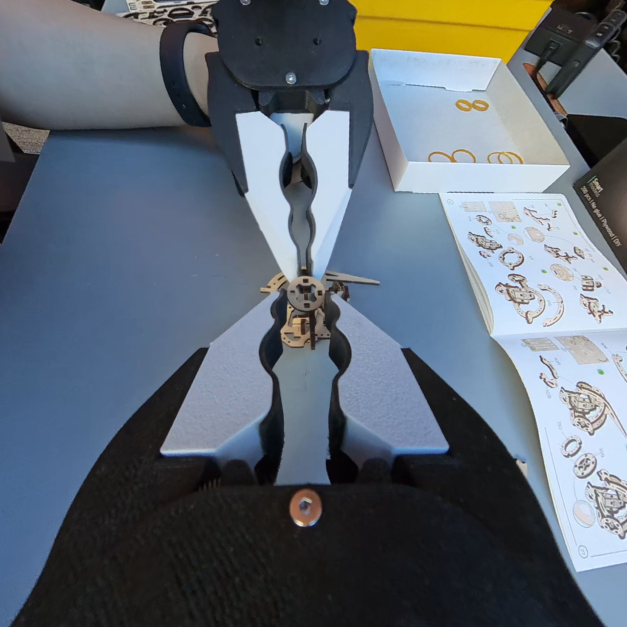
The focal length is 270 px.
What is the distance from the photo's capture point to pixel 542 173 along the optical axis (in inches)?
10.82

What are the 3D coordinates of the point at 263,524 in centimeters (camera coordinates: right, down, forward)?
(-0.9, 3.7, 4.7)

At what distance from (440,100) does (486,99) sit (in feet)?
0.218

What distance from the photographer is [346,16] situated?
0.146 metres

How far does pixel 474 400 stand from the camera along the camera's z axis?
20.0 centimetres

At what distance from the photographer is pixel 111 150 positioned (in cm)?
25.8

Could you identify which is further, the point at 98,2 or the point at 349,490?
the point at 98,2

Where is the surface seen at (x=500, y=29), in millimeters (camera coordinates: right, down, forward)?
(223, -339, 334)

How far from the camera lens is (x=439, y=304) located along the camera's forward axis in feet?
0.755

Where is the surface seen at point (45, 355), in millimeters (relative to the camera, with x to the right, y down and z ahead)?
(-178, 29, 179)

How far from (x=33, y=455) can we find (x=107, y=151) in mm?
258

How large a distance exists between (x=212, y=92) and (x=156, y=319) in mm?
146

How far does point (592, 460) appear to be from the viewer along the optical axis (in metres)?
0.185

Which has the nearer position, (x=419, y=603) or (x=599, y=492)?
(x=419, y=603)

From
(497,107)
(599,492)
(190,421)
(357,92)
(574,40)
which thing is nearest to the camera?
(190,421)

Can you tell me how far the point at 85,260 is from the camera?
0.209 m

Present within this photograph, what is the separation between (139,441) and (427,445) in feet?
0.225

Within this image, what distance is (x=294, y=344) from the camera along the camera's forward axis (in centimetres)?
18.5

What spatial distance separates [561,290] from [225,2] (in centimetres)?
30.6

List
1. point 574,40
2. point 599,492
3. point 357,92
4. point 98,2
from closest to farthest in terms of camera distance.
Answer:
point 357,92
point 599,492
point 574,40
point 98,2

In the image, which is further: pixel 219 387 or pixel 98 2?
pixel 98 2

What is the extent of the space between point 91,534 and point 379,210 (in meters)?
0.278

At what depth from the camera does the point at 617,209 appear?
27.0cm
